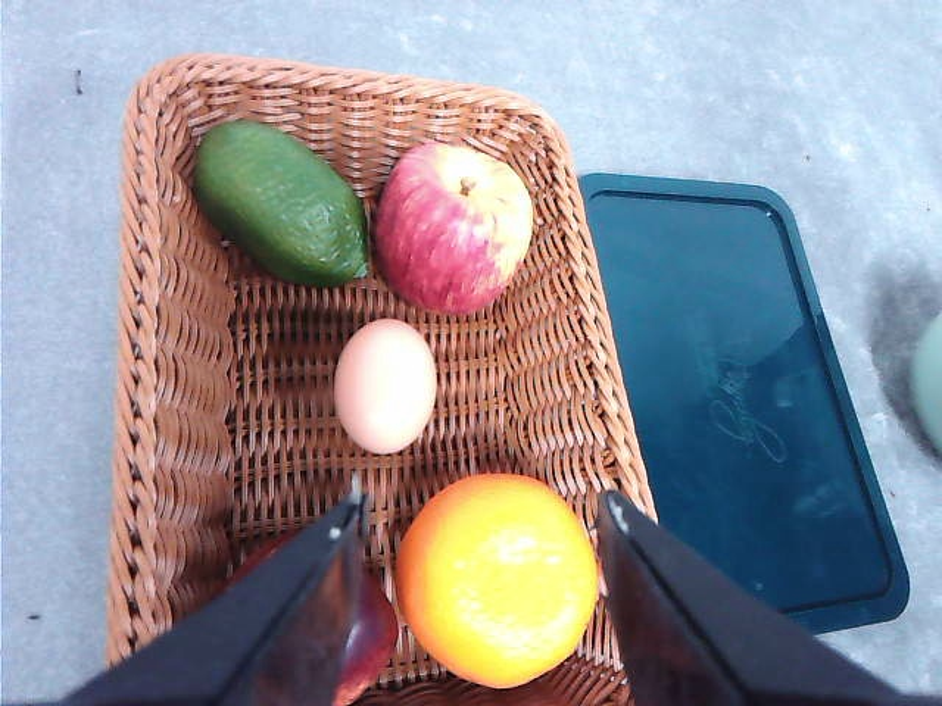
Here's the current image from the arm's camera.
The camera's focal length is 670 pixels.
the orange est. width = 75 millimeters.
